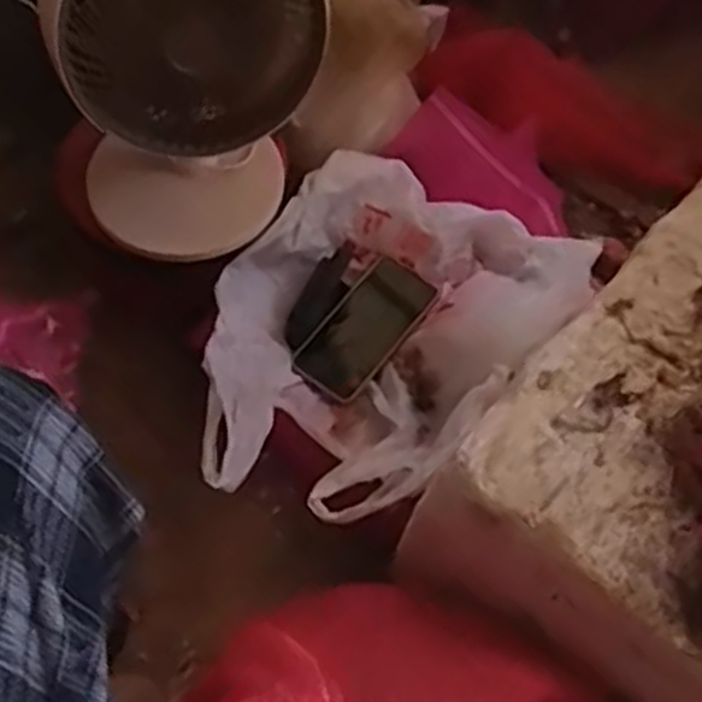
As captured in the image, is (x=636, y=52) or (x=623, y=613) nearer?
(x=623, y=613)

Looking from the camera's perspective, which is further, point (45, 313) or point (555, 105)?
point (555, 105)

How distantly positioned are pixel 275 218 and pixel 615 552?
49.8cm

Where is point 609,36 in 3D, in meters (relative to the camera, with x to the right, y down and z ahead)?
(0.399, -0.489, 1.374)

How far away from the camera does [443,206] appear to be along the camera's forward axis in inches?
38.53

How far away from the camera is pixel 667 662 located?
568 mm

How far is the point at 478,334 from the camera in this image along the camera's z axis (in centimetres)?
86.8

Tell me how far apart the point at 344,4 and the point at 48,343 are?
0.477 metres

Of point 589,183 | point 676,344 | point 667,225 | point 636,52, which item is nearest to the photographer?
point 676,344

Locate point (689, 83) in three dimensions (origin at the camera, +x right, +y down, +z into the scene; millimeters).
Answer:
(514, -410, 1367)

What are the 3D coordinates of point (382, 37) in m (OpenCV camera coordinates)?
(0.032, -0.326, 0.898)

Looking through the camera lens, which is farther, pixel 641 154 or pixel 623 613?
pixel 641 154

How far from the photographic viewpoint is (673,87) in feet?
4.423

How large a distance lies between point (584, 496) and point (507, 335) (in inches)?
11.15

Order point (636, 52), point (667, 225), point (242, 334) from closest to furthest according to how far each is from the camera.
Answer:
point (667, 225), point (242, 334), point (636, 52)

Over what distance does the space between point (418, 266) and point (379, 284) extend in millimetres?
373

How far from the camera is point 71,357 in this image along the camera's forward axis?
3.038ft

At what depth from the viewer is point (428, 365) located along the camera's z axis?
91.0cm

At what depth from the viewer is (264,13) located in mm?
709

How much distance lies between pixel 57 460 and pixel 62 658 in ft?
0.367

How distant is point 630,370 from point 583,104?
0.688 meters

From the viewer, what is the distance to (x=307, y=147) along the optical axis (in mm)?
1003

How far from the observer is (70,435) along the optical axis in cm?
52.1
